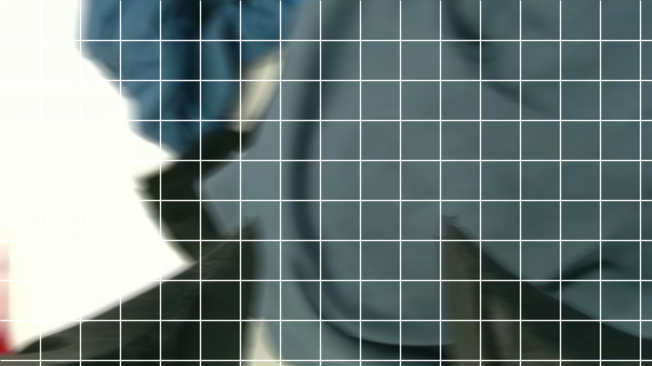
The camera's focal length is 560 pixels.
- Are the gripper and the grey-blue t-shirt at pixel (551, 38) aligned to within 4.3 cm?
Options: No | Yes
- No
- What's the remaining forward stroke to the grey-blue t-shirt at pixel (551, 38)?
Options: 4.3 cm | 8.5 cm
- 8.5 cm
